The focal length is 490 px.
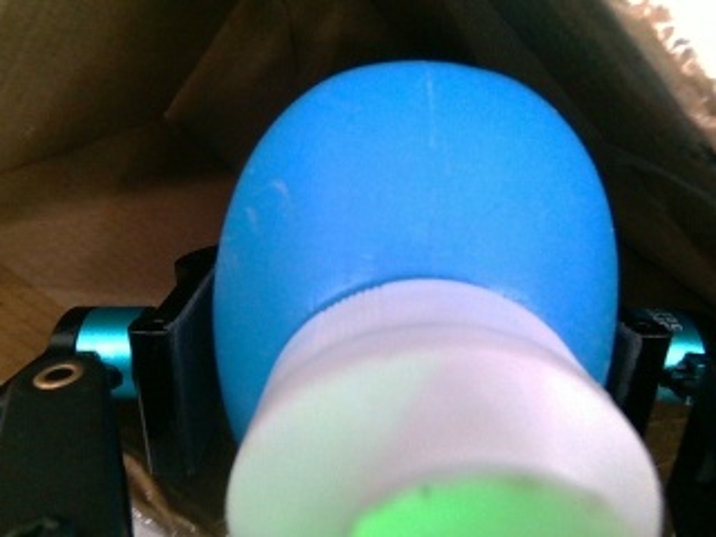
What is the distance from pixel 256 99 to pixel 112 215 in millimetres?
95

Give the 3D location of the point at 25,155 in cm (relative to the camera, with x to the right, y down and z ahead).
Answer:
(-7.6, -2.6, 10.6)

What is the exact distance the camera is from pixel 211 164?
19.3 cm

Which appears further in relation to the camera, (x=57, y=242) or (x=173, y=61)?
(x=173, y=61)

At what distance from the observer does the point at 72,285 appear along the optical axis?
9.8 cm

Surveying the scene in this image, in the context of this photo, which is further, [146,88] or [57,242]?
[146,88]

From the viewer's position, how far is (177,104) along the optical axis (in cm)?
19.3

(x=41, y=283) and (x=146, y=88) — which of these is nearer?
(x=41, y=283)

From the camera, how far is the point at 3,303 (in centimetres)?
7.9

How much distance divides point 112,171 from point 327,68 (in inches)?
3.79

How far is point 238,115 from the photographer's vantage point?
0.199m

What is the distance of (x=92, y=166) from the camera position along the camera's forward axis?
131mm

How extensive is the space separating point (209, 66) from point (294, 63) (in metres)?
0.034

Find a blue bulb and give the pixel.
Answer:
(419,224)

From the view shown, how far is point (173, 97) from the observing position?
187mm

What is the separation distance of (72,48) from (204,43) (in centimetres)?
9.4

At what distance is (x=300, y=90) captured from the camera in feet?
0.642

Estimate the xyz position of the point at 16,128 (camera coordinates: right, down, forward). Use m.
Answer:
(-0.070, -0.029, 0.095)
